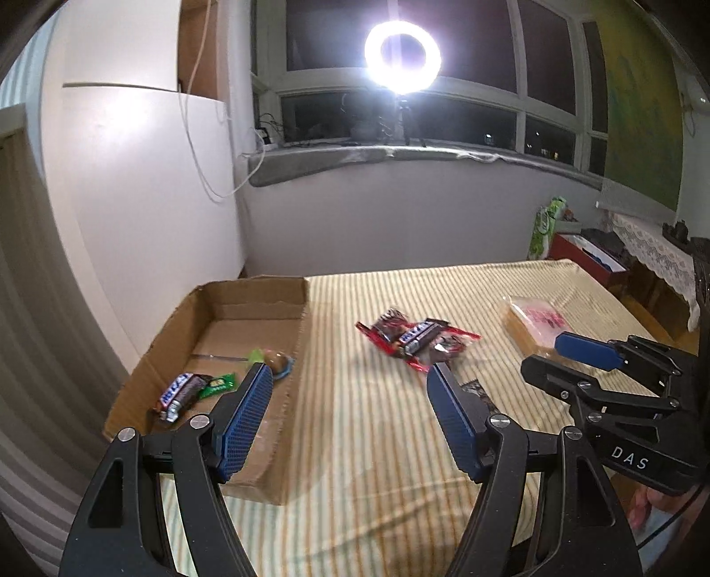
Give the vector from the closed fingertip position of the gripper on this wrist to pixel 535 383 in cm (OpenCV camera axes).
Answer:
(11.6, 2.0, 0.5)

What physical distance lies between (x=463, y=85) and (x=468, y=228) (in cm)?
108.8

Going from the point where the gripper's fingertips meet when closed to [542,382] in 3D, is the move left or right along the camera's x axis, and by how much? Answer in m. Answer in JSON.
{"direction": "right", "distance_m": 0.117}

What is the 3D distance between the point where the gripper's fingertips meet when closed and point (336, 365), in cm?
17.6

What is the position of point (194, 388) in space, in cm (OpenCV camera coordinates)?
(-16.4, 9.7, 24.3)

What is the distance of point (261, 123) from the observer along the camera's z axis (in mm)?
1170

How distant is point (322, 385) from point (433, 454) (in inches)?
5.23

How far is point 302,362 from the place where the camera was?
0.30 meters

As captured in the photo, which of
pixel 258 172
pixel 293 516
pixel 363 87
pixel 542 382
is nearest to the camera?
pixel 542 382

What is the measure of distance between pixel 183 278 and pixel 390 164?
2.123ft

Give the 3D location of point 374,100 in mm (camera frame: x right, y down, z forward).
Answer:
(136, -1083, 1233)

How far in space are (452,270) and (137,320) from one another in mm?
513

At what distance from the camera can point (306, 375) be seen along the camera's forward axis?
28.8 centimetres

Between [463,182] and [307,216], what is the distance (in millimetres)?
522

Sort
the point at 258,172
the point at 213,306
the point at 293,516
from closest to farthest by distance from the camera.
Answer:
the point at 293,516 < the point at 213,306 < the point at 258,172

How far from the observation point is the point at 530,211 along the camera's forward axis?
0.87 metres

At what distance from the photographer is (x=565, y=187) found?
0.81 metres

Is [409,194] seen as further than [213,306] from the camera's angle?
Yes

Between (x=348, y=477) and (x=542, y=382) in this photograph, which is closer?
(x=542, y=382)

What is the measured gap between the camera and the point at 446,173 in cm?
77.8

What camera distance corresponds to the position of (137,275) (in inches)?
11.75

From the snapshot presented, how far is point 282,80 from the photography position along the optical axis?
1.10 m

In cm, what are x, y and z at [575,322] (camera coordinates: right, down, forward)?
(36.0, 4.2, 32.5)

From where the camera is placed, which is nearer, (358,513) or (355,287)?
(358,513)

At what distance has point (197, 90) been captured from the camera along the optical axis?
1.736 feet

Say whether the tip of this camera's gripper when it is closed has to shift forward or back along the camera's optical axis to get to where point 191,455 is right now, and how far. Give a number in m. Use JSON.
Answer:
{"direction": "back", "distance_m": 0.072}

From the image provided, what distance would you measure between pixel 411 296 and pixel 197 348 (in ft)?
1.03
